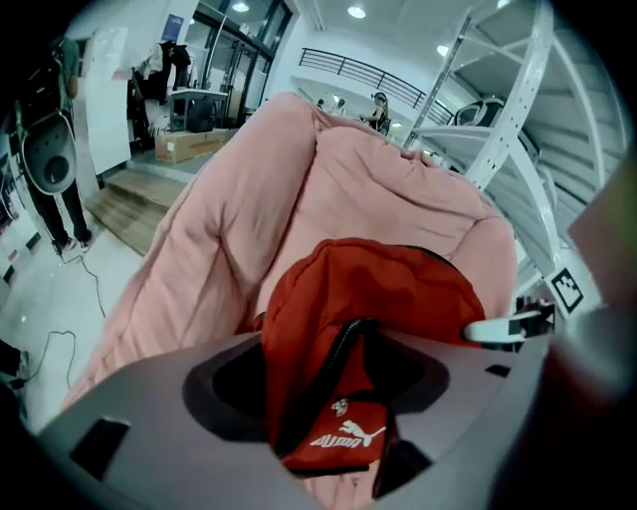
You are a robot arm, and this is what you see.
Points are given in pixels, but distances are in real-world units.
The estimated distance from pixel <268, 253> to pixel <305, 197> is 127 mm.
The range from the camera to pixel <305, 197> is 275 mm.
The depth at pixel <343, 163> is 235 mm.
